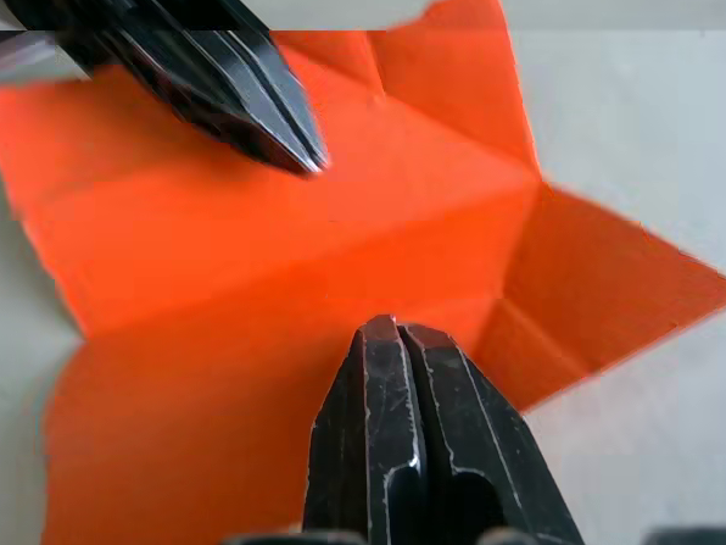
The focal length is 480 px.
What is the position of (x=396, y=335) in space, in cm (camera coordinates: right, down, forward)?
(0.6, 1.1, 8.0)

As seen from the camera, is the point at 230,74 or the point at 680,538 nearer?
the point at 680,538

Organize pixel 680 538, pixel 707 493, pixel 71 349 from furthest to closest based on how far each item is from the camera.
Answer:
pixel 71 349
pixel 707 493
pixel 680 538

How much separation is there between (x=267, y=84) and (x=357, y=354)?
0.07 metres

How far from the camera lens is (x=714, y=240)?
0.12 metres

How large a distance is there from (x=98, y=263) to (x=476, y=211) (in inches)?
3.94

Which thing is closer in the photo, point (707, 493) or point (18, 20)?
point (707, 493)

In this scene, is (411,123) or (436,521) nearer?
(436,521)

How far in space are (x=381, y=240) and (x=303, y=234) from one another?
0.02m

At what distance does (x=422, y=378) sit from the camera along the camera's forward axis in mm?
71

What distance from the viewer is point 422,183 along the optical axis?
0.13 metres

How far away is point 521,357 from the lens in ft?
0.35

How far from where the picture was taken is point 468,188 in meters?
0.13

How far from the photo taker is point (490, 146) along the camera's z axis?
13.9cm

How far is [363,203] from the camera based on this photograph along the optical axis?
13.0 centimetres

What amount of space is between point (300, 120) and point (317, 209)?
2.4 centimetres

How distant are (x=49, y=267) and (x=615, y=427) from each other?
0.14m

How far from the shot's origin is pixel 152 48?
11.3cm

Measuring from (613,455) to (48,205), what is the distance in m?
0.15

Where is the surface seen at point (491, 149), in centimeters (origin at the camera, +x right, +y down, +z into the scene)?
(3.7, -3.6, 13.9)

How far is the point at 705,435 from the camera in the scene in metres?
0.10

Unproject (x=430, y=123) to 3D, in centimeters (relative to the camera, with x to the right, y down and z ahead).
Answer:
(2.0, -4.4, 14.3)

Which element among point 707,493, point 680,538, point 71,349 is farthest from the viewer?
point 71,349
